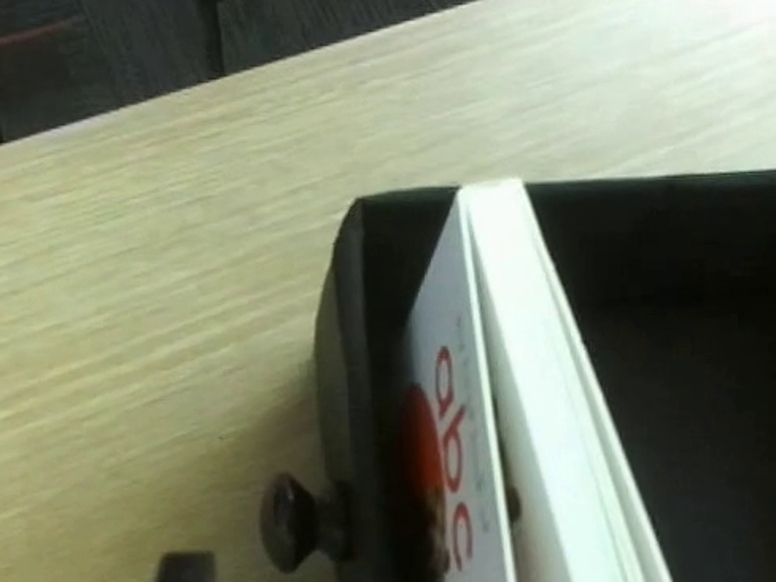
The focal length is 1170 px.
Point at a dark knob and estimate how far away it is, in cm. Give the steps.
Pixel: (298, 514)
Edge pixels: (260, 525), (344, 514)
Apparent span = √((344 - 260)² + (525 - 514)²) = 85 px
Real span ≈ 2.0 cm
Depth = focal length × real span / apparent span = 1170 × 2.0 / 85 = 27.5 cm
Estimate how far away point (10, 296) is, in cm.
32.1
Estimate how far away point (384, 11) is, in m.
1.307
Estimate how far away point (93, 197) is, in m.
0.335
